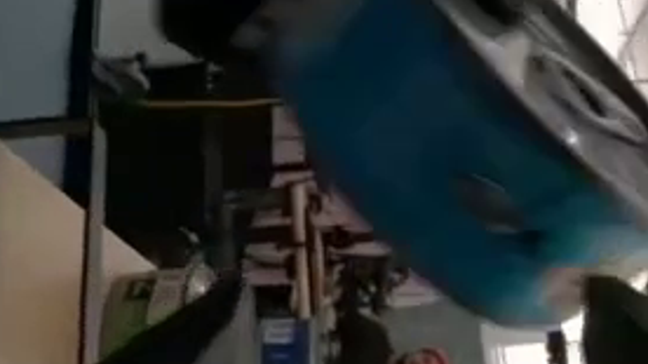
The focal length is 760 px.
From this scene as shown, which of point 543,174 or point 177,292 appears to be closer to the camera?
point 543,174

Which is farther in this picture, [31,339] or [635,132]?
[31,339]

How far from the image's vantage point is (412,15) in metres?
0.128

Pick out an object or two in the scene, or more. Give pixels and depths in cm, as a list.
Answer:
- tin (489, 127): 12.5 cm

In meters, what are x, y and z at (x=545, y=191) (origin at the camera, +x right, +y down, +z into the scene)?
(0.036, 0.001, 0.124)

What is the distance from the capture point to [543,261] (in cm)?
13.0

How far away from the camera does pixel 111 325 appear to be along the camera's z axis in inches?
11.75

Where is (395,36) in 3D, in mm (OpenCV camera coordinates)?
(12, -25, 130)

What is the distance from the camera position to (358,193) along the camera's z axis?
13.5 centimetres

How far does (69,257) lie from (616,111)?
191 millimetres

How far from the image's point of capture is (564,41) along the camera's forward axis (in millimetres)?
188

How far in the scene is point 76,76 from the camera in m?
0.677

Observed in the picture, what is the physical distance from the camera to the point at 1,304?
0.221 m

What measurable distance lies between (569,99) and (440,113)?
51mm

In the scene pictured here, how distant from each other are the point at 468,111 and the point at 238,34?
143 mm

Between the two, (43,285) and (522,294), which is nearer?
(522,294)

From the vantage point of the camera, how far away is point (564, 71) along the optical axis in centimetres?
17.5

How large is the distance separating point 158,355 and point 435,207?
2.58 inches
